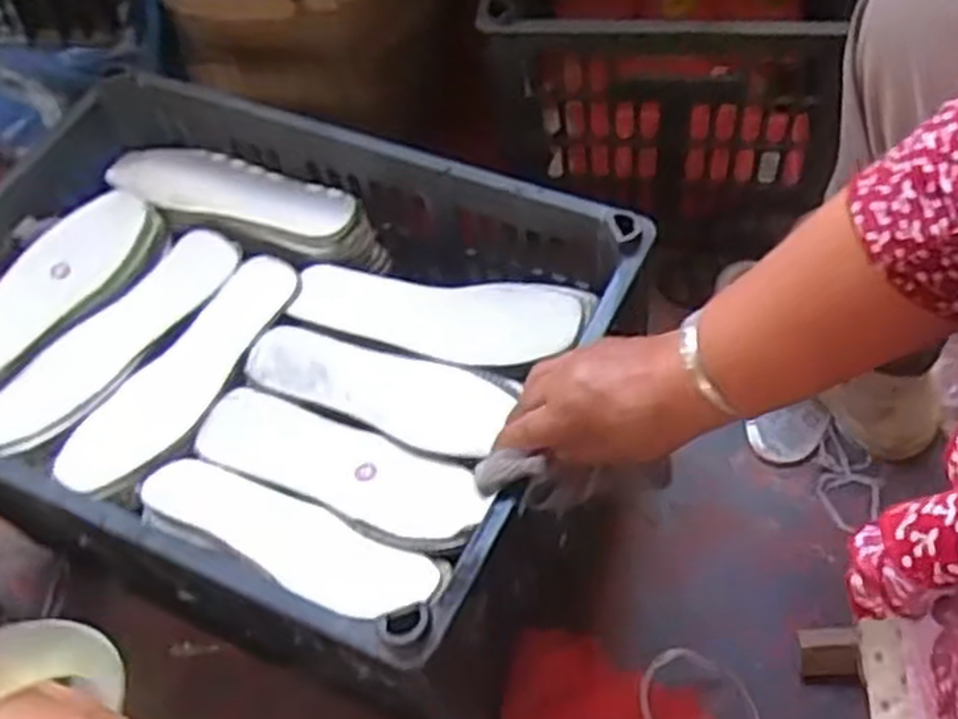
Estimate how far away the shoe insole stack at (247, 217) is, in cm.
75.4
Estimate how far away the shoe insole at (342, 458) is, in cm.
60.5
